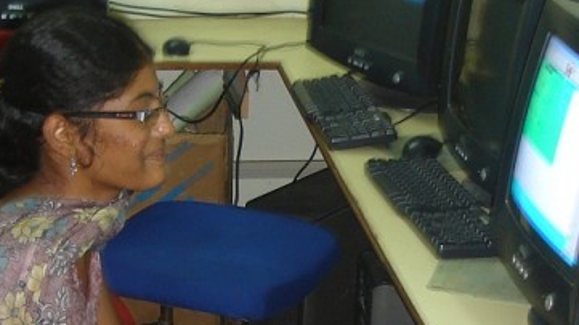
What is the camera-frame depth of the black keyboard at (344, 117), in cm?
285.5
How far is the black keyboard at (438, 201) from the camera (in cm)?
236.7
